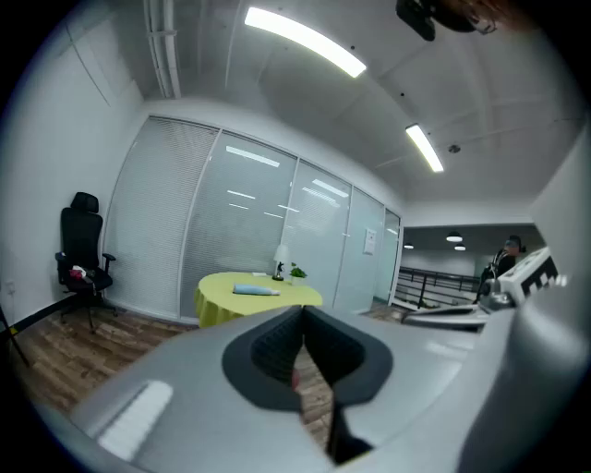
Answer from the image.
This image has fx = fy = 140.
i need the depth for pixel column 309, row 115
Reply in plain English.
The range from the camera to pixel column 309, row 115 is 6.3ft.
What's the depth of pixel column 241, row 117 in this frame? Reply in plain English.
The distance between the lens and pixel column 241, row 117 is 4.8ft.
Give the 3D distance separating pixel column 274, row 206 and pixel column 418, row 207. Reply in plain English.
Measured point to point, pixel column 274, row 206 and pixel column 418, row 207 are 12.0ft apart.
From the camera's point of view, is pixel column 399, row 233 or pixel column 297, row 265 farther away? Reply in plain English.
In terms of distance to the camera, between pixel column 297, row 265 and pixel column 399, row 233 the larger belongs to pixel column 399, row 233.
